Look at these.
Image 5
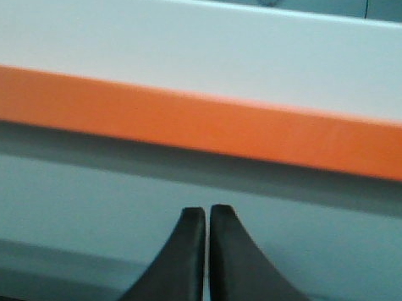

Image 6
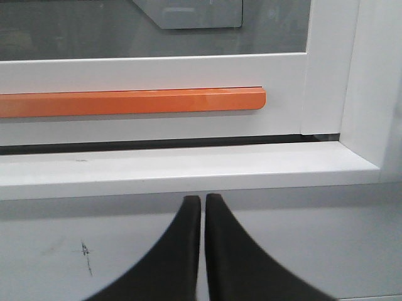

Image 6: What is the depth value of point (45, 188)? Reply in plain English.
The distance from the camera to point (45, 188) is 342 mm.
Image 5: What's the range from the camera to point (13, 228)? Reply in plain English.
From where the picture was taken, point (13, 228) is about 228 mm away.
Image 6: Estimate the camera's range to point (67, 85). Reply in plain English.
From where the picture was taken, point (67, 85) is about 371 mm away.
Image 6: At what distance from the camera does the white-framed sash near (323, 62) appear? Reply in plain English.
The white-framed sash near (323, 62) has a depth from the camera of 364 mm.
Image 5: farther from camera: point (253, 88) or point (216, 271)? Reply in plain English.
Of point (253, 88) and point (216, 271), the one sitting further away is point (253, 88).
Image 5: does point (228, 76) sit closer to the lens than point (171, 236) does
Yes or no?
No
